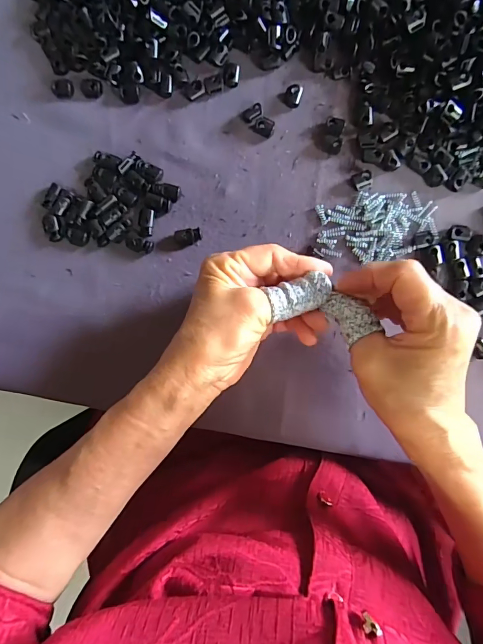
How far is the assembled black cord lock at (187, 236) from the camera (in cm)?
30.1
